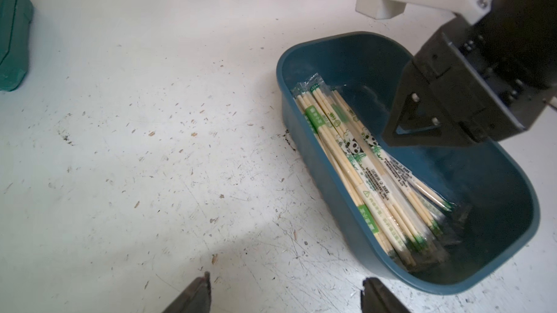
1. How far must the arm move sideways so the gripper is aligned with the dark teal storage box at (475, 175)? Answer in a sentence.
The side offset from the fingertips to the dark teal storage box at (475, 175) works out to 19.5 cm to the right.
